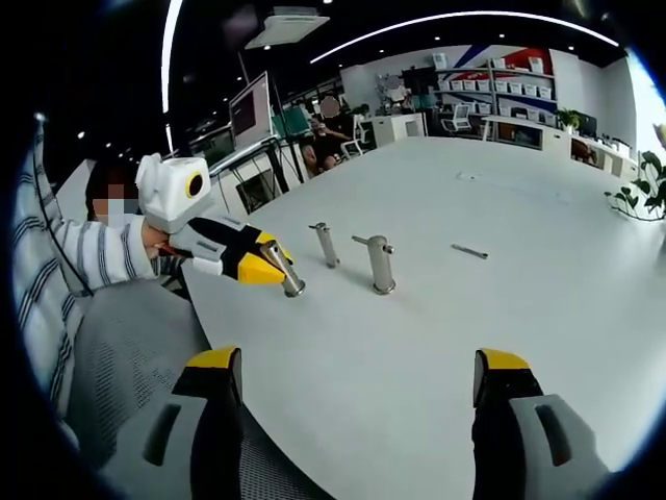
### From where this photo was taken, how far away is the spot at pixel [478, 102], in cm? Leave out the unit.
331.2

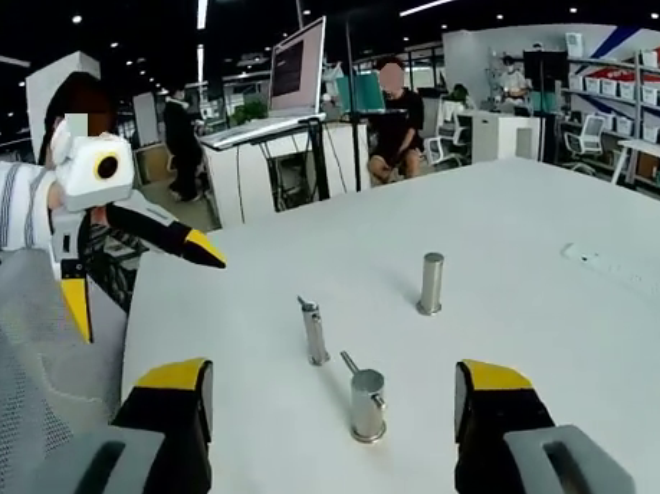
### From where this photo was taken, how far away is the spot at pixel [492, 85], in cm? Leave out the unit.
443.3

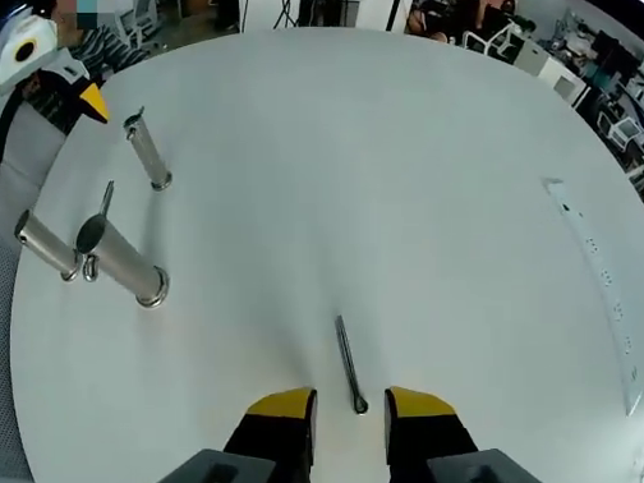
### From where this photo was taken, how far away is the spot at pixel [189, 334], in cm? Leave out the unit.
12.8

